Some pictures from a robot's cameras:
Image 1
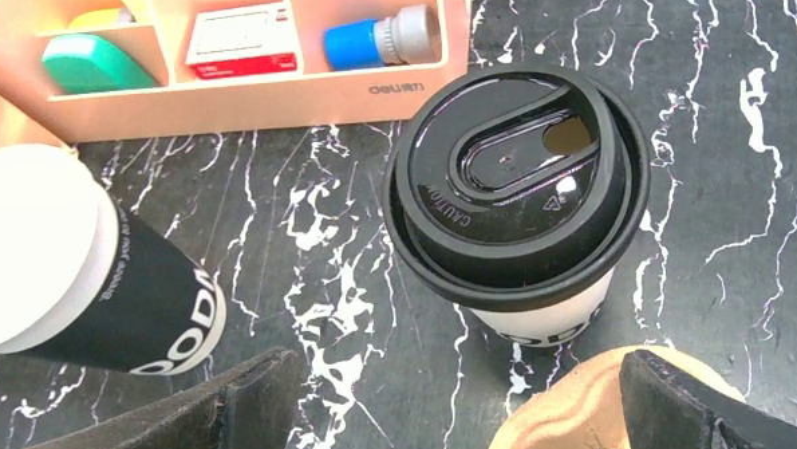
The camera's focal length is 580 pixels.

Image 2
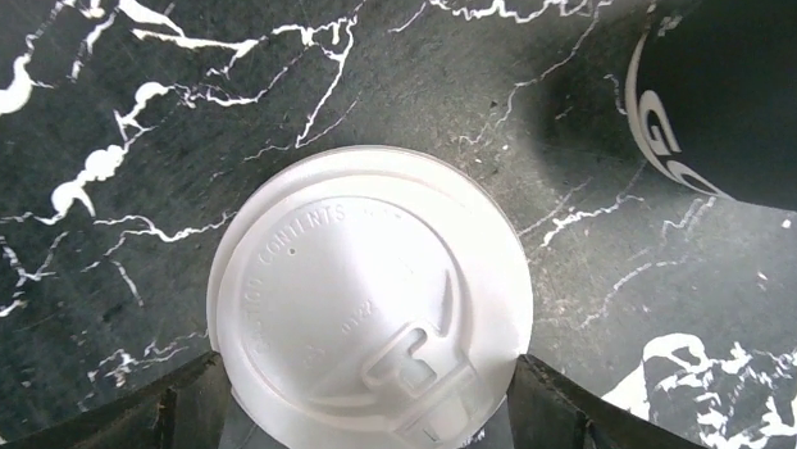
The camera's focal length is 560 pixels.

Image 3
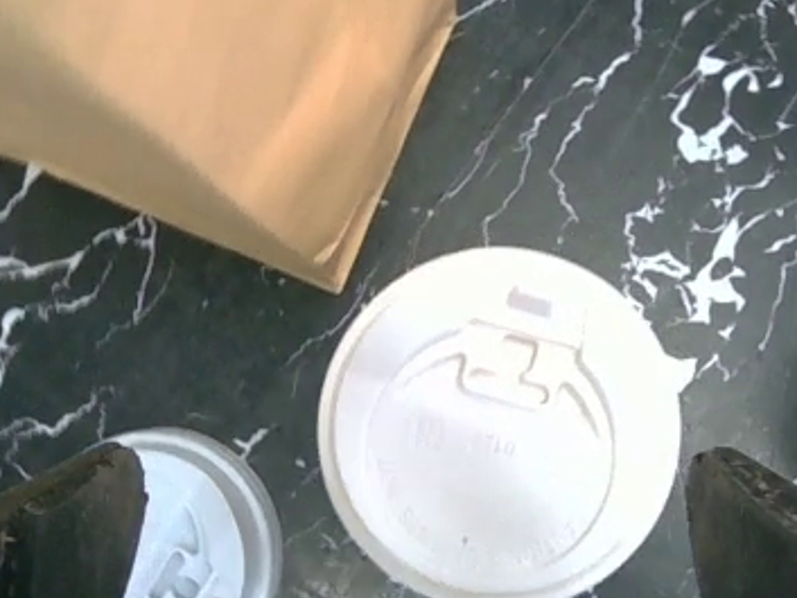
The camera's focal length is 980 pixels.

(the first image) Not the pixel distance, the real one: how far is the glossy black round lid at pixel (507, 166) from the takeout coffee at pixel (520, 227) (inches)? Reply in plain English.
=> I'd say 0.8 inches.
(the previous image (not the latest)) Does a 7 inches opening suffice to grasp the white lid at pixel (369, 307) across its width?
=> yep
